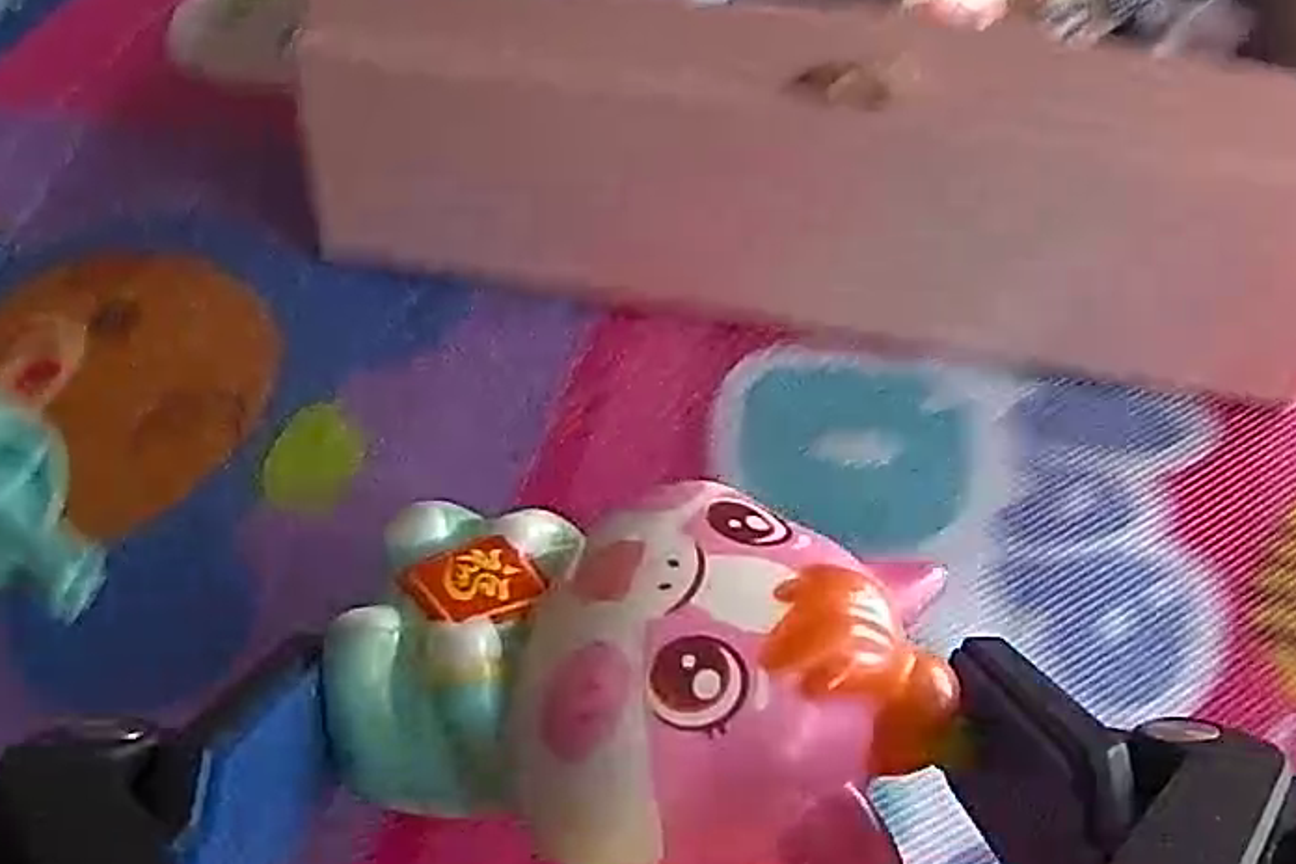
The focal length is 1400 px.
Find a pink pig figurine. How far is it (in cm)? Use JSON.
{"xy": [676, 691], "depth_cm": 11.9}
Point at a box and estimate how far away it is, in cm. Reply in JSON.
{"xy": [853, 162], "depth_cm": 24.2}
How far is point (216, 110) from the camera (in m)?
0.34
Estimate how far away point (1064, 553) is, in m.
0.23
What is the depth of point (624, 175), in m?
0.26
